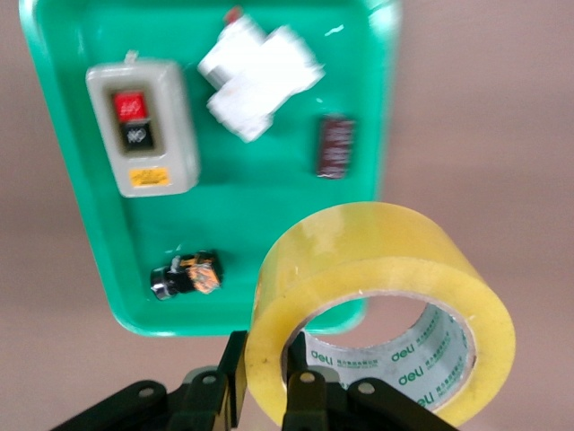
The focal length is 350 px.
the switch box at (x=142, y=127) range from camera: 252 millimetres
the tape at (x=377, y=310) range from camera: 400 millimetres
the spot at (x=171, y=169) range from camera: 269 millimetres
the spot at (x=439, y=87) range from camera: 290 millimetres
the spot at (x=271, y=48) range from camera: 246 millimetres
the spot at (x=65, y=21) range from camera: 259 millimetres
